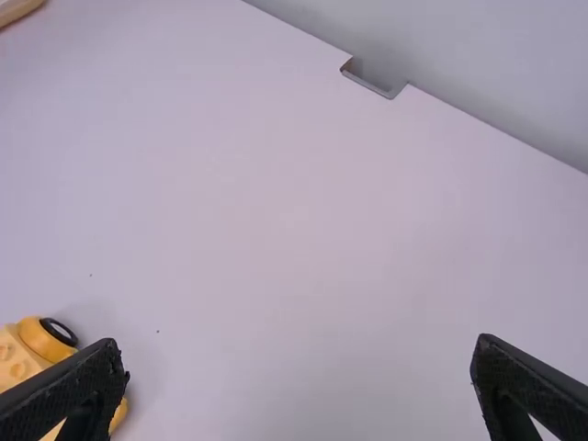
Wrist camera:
Determine whether the surface at (335, 399) or the surface at (175, 202) is closer to the camera. Answer: The surface at (335, 399).
Tell which is farther away: the surface at (526, 96) or the surface at (278, 261). Answer: The surface at (526, 96).
Looking at this photo, what's the depth of the surface at (224, 166)? Answer: 310 mm.
So how far away from us is the surface at (534, 73) in this picture? Answer: 301 mm.
